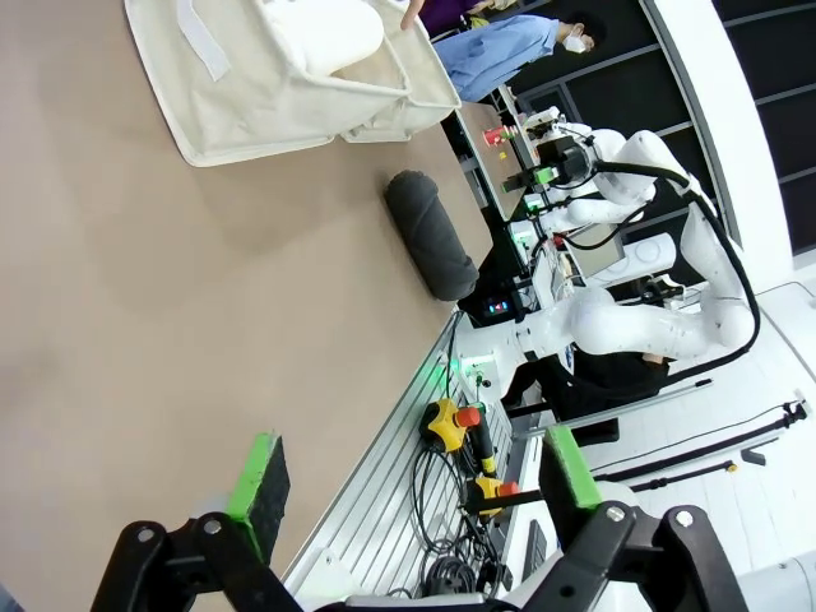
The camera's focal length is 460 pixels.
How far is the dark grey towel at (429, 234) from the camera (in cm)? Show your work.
Real size ≈ 21.0 cm
Endpoints: (400, 174), (460, 298)
Apparent size = sqrt((460 - 400)^2 + (298 - 174)^2) = 138 px
Distance from the camera = focal length * real size / apparent size = 460 * 21.0 / 138 = 70.0 cm
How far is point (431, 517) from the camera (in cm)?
79.5
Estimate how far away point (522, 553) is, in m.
0.99
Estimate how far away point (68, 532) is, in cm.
19.2
